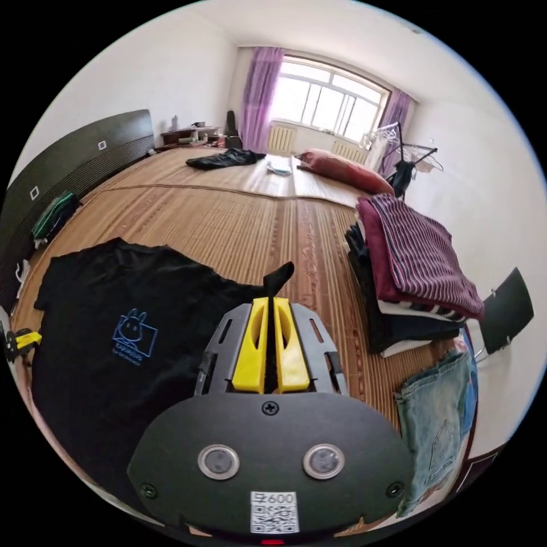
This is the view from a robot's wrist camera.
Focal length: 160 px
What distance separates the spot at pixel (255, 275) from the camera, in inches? About 19.1 in
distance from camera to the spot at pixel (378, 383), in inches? About 12.4 in
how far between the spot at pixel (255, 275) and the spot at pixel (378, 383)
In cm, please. About 46.7 cm
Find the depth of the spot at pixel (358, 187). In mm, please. About 1221 mm
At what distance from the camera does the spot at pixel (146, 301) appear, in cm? About 37.4 cm
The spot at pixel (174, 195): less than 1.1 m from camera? Yes
